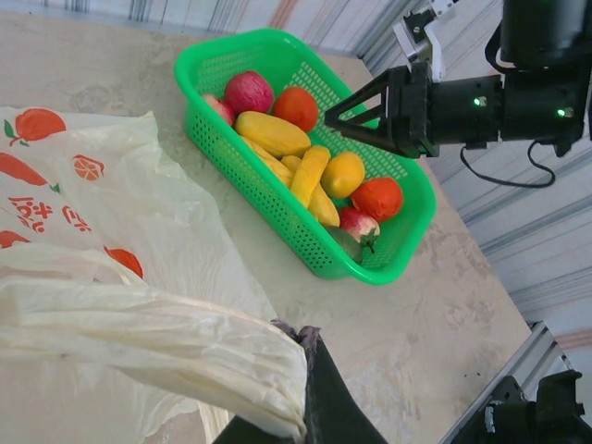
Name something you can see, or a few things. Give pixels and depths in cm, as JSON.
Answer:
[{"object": "bag", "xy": [92, 203], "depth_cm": 34.1}, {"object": "red apple", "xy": [250, 92], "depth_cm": 50.3}, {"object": "basket", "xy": [278, 217], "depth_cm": 45.5}]

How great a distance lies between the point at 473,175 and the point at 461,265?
22.5cm

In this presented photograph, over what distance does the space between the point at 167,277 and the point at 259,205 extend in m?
0.165

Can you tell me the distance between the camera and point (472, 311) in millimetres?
630

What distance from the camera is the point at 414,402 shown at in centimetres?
47.6

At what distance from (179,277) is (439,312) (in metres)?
0.433

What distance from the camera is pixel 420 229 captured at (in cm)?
50.0

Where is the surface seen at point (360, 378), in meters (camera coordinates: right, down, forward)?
(0.085, 0.200, 0.450)

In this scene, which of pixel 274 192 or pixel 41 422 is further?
pixel 274 192

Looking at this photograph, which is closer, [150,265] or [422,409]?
[150,265]

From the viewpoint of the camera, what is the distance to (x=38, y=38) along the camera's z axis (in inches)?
17.47

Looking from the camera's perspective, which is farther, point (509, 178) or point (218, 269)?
point (509, 178)

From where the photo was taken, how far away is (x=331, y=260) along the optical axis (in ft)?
1.420

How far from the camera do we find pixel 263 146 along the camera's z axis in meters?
0.506

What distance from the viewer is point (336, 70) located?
788 mm

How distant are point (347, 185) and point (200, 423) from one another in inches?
13.94

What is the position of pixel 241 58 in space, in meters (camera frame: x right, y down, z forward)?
(-0.072, -0.231, 0.516)

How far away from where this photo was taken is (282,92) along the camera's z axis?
54.8 centimetres
